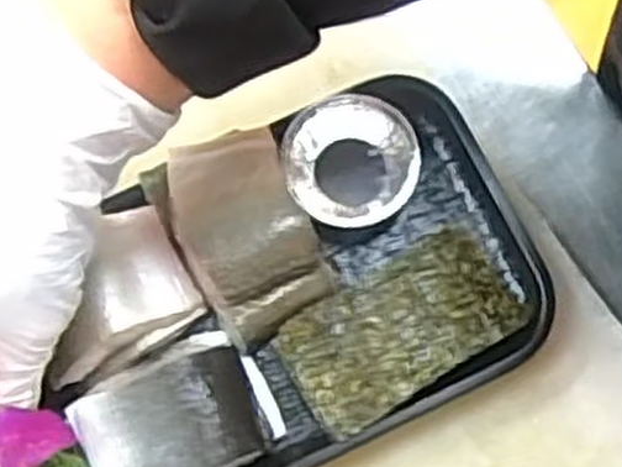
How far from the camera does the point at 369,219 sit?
386mm

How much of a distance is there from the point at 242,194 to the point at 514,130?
140mm

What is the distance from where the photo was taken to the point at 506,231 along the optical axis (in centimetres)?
40.0

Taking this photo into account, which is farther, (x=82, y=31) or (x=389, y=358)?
(x=389, y=358)

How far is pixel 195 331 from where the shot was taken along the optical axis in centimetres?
38.8

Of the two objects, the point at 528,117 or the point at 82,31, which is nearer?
the point at 82,31

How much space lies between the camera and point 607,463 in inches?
15.37

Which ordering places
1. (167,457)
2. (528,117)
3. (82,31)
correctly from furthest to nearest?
1. (528,117)
2. (167,457)
3. (82,31)

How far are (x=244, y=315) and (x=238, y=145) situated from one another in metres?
0.068

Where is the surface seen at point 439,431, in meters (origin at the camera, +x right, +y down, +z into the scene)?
(0.052, 0.080, 0.396)

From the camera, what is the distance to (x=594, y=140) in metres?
0.449

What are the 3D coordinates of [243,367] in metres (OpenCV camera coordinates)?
(-0.026, 0.052, 0.382)

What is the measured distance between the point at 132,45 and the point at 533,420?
8.62 inches

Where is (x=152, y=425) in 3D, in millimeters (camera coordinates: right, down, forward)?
(-57, 69, 357)

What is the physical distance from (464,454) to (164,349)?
12.7 cm

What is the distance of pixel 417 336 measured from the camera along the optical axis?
0.379 meters

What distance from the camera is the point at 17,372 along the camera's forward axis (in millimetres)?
342

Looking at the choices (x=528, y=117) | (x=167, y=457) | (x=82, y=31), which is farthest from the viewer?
(x=528, y=117)

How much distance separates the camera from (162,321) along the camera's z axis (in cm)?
37.5

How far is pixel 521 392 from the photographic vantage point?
0.398 metres

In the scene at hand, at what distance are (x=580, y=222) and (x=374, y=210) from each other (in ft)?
0.353

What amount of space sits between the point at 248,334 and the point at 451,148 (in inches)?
4.47

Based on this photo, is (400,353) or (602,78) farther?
(602,78)
